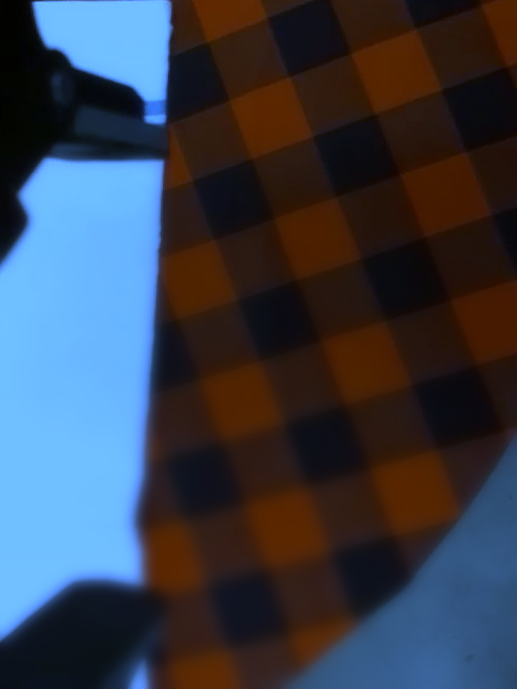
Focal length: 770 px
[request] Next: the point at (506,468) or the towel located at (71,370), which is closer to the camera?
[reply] I'd say the towel located at (71,370).
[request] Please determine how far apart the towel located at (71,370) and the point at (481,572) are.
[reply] They're about 89.8 cm apart.
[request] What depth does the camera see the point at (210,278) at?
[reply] Roughly 48.2 cm from the viewpoint.
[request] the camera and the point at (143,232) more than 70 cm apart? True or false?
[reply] False
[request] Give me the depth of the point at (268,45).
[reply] Estimated at 46.0 cm.
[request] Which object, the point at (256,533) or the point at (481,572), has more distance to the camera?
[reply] The point at (481,572), by depth.
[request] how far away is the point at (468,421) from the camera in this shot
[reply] It's 46.6 cm away.
